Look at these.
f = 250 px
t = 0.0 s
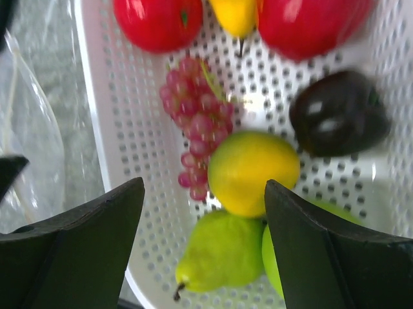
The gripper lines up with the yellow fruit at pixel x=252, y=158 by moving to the right.
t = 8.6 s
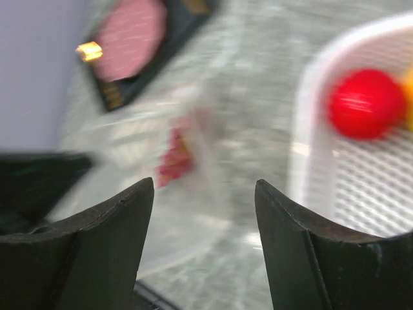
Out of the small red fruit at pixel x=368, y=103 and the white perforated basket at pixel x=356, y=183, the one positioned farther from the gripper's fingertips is the white perforated basket.
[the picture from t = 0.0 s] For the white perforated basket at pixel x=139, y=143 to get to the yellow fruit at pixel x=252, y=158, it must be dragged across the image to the right.
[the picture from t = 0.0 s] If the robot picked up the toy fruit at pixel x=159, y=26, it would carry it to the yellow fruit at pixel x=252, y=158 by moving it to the right in the frame.
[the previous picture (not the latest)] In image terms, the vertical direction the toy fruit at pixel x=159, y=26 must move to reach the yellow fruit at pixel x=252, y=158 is down.
